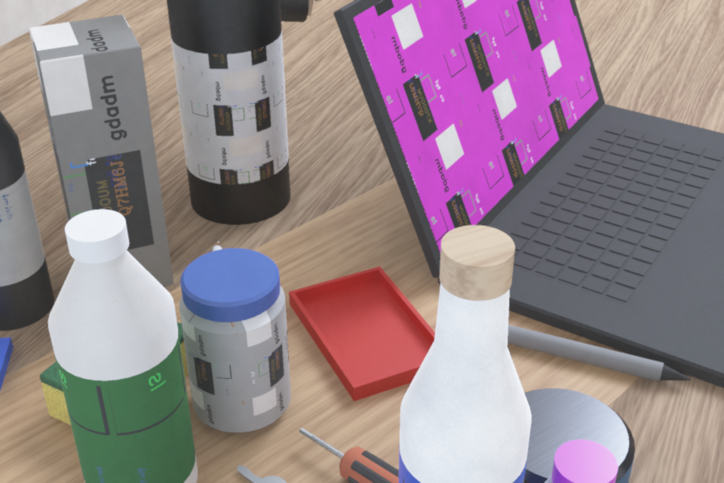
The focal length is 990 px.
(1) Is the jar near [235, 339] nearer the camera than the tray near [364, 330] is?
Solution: yes
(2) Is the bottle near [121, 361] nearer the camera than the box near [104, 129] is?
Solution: yes
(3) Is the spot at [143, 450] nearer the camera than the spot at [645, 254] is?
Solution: yes
